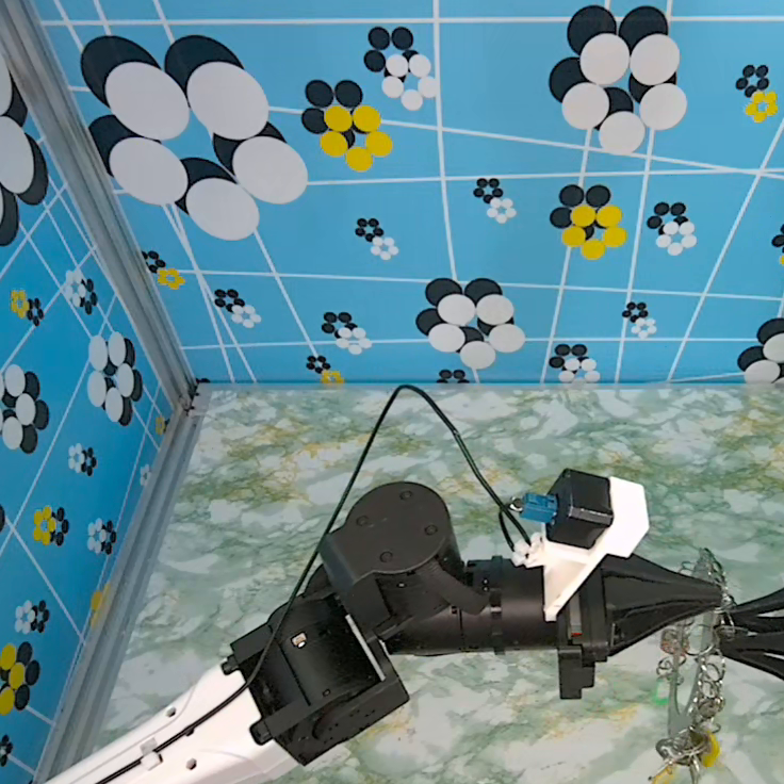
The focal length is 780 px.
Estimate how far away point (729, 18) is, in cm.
85.5
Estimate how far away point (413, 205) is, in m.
1.03
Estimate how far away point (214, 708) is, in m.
0.43
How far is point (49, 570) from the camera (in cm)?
92.1
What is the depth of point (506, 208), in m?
1.03
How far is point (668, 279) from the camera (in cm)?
111.2
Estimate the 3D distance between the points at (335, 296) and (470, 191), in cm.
26.0
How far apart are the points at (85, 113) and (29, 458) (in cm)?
40.9
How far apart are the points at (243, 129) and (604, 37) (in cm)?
43.9
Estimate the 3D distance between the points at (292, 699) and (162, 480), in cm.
82.9
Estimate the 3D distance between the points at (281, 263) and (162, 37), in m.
0.31
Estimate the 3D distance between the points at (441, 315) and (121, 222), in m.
0.44
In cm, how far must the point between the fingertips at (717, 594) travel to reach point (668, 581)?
3.6
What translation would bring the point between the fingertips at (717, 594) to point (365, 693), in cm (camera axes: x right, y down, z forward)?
-20.8, 5.0, -3.5
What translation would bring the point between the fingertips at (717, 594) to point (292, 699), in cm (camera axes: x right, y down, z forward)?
-24.7, 5.0, -4.3
